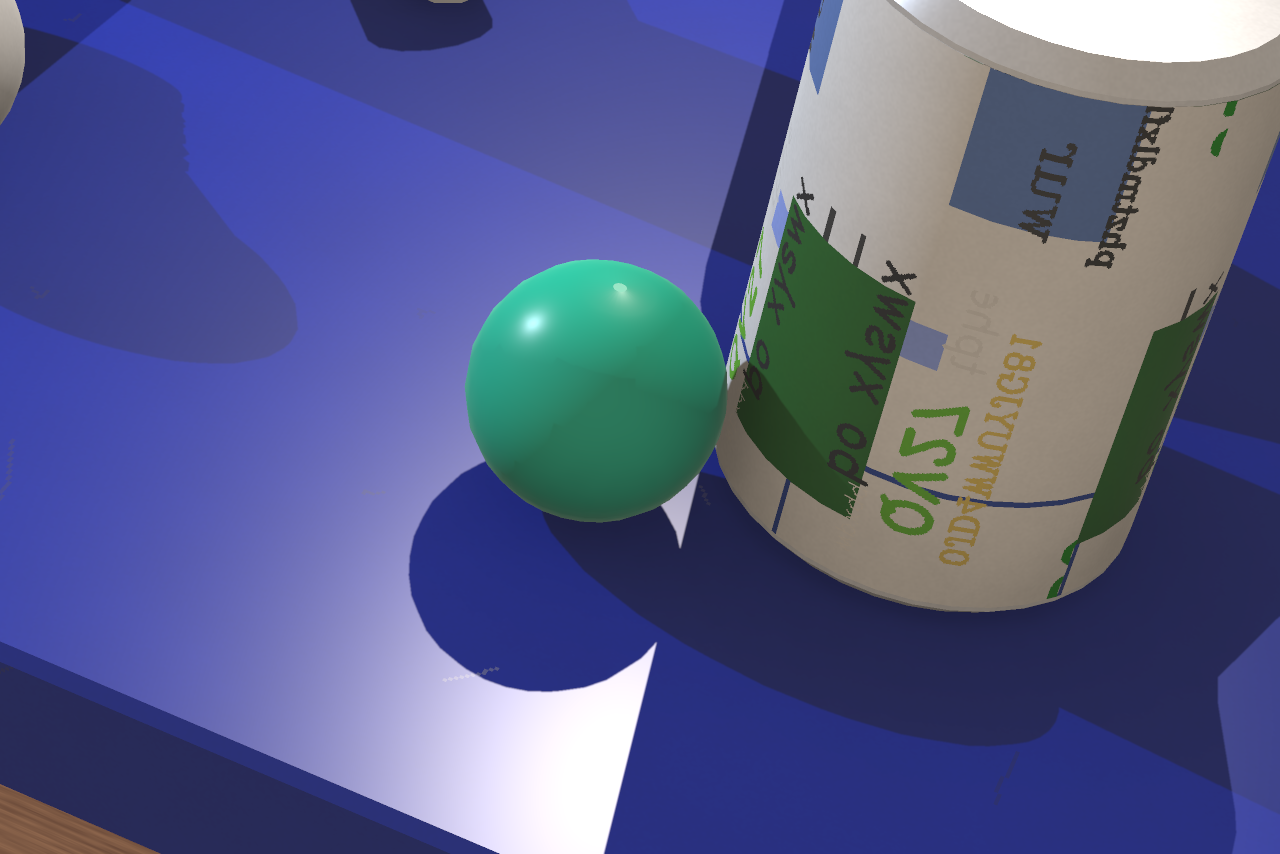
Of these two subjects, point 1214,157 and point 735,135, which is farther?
point 735,135

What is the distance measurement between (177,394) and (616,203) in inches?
4.11

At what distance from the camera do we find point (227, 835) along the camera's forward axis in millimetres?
482

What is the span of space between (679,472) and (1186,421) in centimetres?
11.6

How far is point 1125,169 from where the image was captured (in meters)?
0.463

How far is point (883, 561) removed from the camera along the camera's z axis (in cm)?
51.4

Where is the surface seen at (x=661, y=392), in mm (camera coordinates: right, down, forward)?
(3, -5, 499)

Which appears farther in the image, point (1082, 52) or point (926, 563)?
point (926, 563)

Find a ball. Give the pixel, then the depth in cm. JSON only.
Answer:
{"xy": [596, 390], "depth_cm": 49.6}

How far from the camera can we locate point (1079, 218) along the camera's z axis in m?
0.468

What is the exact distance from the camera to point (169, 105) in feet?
1.948

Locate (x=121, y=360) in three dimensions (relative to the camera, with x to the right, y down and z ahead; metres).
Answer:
(-0.087, -0.011, 0.535)

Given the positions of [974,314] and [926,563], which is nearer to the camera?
[974,314]

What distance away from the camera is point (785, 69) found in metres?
0.643

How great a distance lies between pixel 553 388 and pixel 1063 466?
0.268ft

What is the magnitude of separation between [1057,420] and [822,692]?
0.057 meters

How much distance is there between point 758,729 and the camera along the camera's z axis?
49.5cm

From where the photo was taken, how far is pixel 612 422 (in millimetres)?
497
